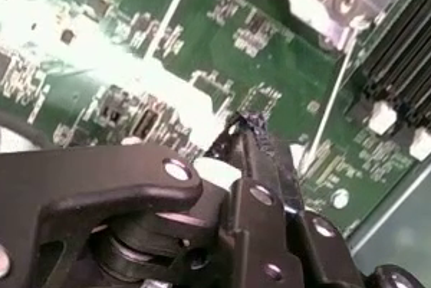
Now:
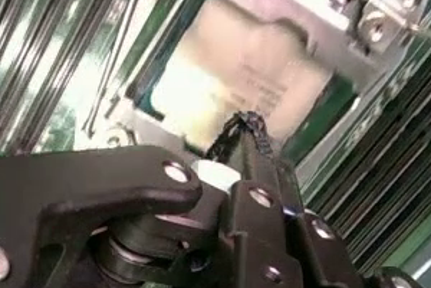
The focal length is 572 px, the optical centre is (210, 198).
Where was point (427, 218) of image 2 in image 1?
out of view
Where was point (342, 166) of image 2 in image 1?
out of view
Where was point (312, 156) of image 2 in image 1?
out of view
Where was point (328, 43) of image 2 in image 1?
out of view
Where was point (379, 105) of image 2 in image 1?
out of view
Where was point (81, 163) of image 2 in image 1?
on the gripper
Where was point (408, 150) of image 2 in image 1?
out of view
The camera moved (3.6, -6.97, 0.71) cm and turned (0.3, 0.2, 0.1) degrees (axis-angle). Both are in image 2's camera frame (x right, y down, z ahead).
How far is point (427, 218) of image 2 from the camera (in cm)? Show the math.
Same point in image 1: out of view, so can't triangulate
Depth ≈ 19.9 cm
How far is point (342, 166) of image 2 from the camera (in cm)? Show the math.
Same point in image 1: out of view, so can't triangulate
Depth ≈ 18.7 cm
